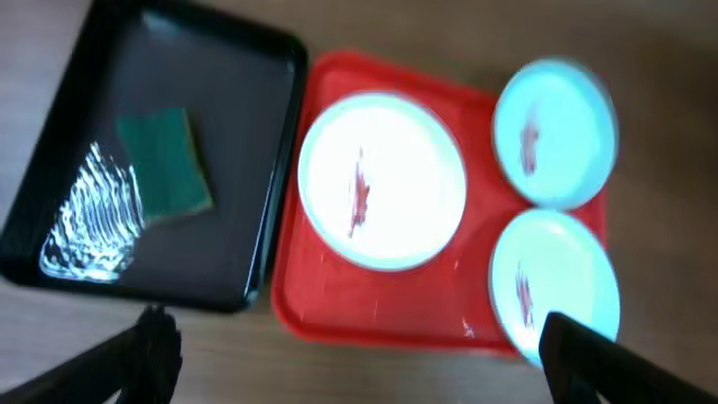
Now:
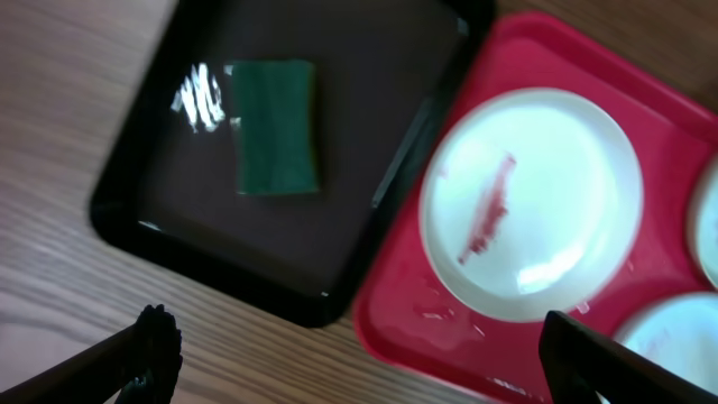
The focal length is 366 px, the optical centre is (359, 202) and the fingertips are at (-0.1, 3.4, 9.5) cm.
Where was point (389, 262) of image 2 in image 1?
[290, 254]
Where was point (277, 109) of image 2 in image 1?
[163, 146]
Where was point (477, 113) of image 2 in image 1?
[321, 120]
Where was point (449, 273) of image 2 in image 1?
[344, 247]
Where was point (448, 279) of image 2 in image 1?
[344, 252]
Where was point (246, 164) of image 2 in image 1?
[144, 194]
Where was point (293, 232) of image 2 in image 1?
[199, 248]
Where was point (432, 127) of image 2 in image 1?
[292, 138]
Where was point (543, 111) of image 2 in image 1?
[370, 110]
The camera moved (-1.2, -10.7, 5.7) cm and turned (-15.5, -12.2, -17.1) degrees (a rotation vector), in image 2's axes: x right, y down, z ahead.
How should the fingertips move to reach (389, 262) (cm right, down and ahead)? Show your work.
Same point in image 1: (290, 254)
Lens distortion: small
With the camera's turn undone = (290, 254) rotated by (15.5, 12.2, 17.1) degrees = (371, 145)
Disparity in y = 145 − 262 = -117 px
Pixels from centre = 145 − 202 = -57 px
Depth = (focal length × move down − pixels from centre × move ahead) / disparity = (366 × (-10.7) − (-57) × 5.7) / (-117) = (-3916.2 − (-324.9)) / (-117) = -3591.3 / (-117) = 30.7 cm
Right of the camera = (x − centre x) × depth / focal length = (389 − 359) × 30.7 / 366 = 2.5 cm
Down from the camera = (y − centre y) × depth / focal length = (262 − 202) × 30.7 / 366 = 5.0 cm
Offset = (right, down, depth) − fingertips = (2.5, 5.0, 30.7) − (-0.1, 3.4, 9.5) = (2.6, 1.6, 21.2) cm
If I closed now, would that point be between the fingertips? no
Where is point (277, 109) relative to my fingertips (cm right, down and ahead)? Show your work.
Same point in image 1: (163, 146)
Lens distortion: small
With the camera's turn undone = (163, 146) rotated by (15.5, 12.2, 17.1) degrees = (279, 1)
Disparity in y = 1 − 109 = -108 px
Pixels from centre = 1 − 202 = -201 px
Depth = (focal length × move down − pixels from centre × move ahead) / disparity = (366 × (-10.7) − (-201) × 5.7) / (-108) = (-3916.2 − (-1145.7)) / (-108) = -2770.5 / (-108) = 25.7 cm
Right of the camera = (x − centre x) × depth / focal length = (277 − 359) × 25.7 / 366 = -5.8 cm
Down from the camera = (y − centre y) × depth / focal length = (109 − 202) × 25.7 / 366 = -6.5 cm
Offset = (right, down, depth) − fingertips = (-5.8, -6.5, 25.7) − (-0.1, 3.4, 9.5) = (-5.7, -9.9, 16.2) cm
If I closed now, would that point be between the fingertips? no
